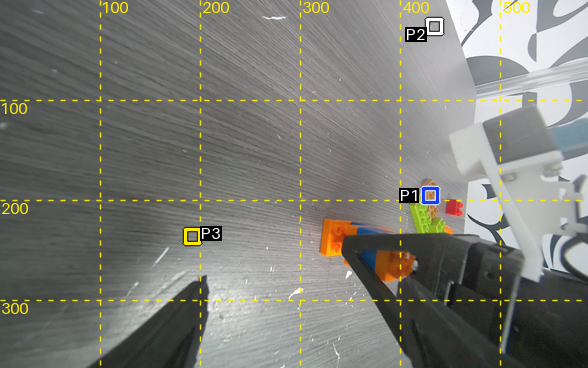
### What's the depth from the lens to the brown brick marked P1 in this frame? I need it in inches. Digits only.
14.5

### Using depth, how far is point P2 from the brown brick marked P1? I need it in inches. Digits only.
12.0

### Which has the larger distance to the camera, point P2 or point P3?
point P2

